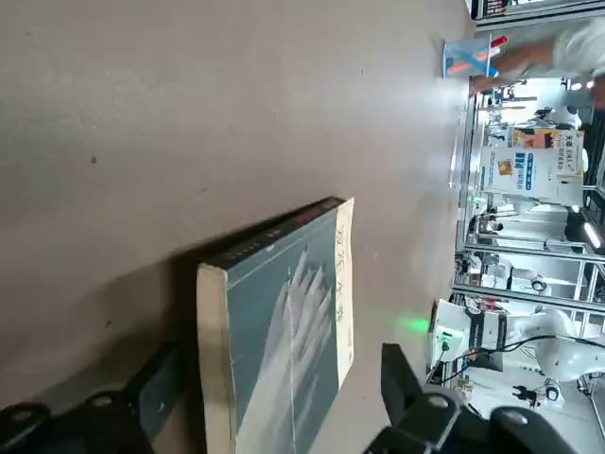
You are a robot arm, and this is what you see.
Measured from the fingertips, the book near [284, 340] is 4.7 centimeters away.
